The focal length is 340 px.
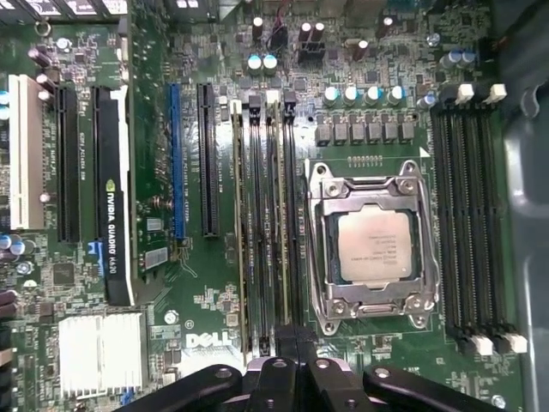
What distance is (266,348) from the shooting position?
0.196 metres

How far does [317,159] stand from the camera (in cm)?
20.8

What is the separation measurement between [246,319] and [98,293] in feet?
0.289

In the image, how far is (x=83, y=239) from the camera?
19.8 centimetres

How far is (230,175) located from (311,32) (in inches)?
4.00

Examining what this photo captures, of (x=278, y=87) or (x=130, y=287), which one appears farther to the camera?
(x=278, y=87)

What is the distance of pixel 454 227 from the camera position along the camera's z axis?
21.0cm

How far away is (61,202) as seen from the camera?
0.627ft

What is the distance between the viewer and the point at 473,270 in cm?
20.8

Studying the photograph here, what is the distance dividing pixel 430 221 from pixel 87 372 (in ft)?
0.712

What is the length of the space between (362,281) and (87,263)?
0.162 meters

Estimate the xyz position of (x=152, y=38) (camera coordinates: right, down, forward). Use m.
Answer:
(-0.058, -0.082, 0.160)

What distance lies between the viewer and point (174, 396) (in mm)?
92

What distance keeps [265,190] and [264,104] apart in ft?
0.169

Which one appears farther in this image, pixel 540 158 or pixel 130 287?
pixel 540 158

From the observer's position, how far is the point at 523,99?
0.198 meters

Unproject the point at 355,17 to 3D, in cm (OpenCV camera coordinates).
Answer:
(4.9, -11.7, 20.4)

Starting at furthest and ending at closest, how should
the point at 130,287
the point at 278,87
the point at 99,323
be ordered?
the point at 278,87 > the point at 99,323 > the point at 130,287

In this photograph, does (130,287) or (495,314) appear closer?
(130,287)

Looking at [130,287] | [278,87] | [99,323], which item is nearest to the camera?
[130,287]

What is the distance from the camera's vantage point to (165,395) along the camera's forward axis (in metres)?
0.093

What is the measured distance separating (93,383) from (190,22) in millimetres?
219

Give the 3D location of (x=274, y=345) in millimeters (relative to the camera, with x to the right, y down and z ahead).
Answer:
(0, 78, 195)
